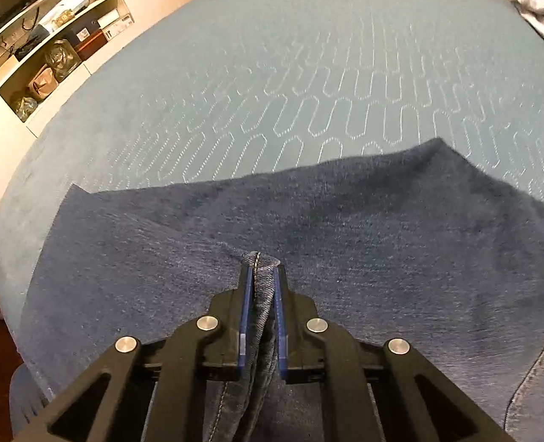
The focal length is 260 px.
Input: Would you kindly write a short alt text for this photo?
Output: A robot gripper's two dark fingers reach toward a dark piece of clothing on a quilted grey cover.
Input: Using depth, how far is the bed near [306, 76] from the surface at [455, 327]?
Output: 0.335 m
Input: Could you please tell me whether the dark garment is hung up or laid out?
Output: It is laid out, with part of it folded over.
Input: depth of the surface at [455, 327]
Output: 0.133 m
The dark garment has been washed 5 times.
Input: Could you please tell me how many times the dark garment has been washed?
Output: 5 times
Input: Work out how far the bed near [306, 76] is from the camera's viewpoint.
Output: 0.320 m
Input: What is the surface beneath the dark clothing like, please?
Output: It is a grey-blue, quilted fabric surface with a stitched pattern, like a bedspread.
